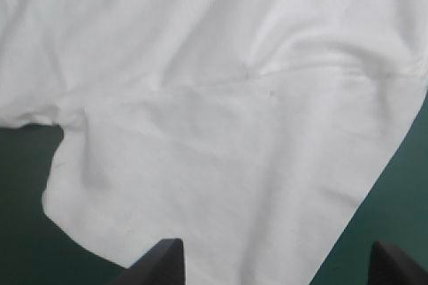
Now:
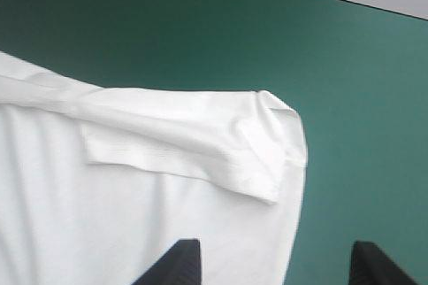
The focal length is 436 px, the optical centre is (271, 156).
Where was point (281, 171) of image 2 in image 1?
out of view
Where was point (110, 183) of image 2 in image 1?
out of view
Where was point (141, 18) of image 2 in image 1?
out of view
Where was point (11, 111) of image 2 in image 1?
out of view
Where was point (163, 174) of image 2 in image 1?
out of view
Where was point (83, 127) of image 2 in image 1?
out of view
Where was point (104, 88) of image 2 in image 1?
out of view
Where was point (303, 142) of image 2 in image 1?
out of view
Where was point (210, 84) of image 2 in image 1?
out of view
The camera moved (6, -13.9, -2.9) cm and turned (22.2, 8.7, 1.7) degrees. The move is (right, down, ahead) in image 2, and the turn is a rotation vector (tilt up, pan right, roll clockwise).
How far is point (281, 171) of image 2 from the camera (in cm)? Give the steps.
In image 1: out of view, so can't triangulate
Estimated depth ~ 38.9 cm
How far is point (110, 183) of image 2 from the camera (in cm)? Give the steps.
In image 1: out of view, so can't triangulate
Estimated depth ~ 37.9 cm
